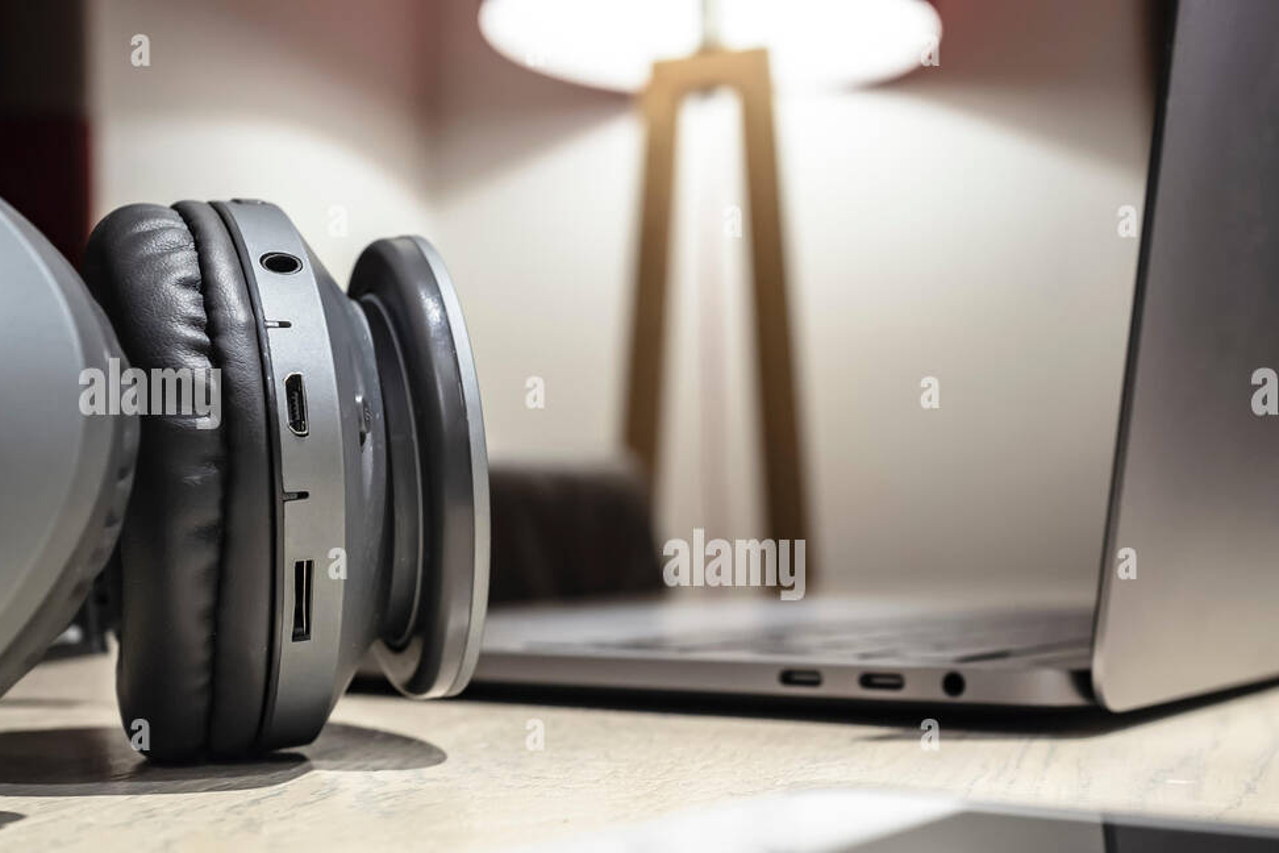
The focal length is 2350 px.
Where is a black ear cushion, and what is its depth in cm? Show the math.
Position in the image: (191, 485)
Opposite edges: (180, 203), (205, 752)
Span in the image = √((205 - 180)² + (752 - 203)²) = 550 px
Real span ≈ 7.9 cm
Distance from the camera = focal length · real span / span in the image = 2350 · 7.9 / 550 = 33.8 cm
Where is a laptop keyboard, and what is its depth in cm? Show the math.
Position in the image: (886, 637)
Opposite edges: (598, 644), (1087, 631)
Span in the image = √((1087 - 598)² + (644 - 631)²) = 489 px
Real span ≈ 9.5 cm
Distance from the camera = focal length · real span / span in the image = 2350 · 9.5 / 489 = 45.7 cm
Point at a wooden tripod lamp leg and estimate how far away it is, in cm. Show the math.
Position in the image: (763, 278)
Opposite edges: (699, 55), (774, 537)
Span in the image = √((774 - 699)² + (537 - 55)²) = 488 px
Real span ≈ 22.7 cm
Distance from the camera = focal length · real span / span in the image = 2350 · 22.7 / 488 = 109.3 cm
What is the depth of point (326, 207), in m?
1.089
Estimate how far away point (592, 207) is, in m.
1.204
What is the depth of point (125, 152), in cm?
90.9
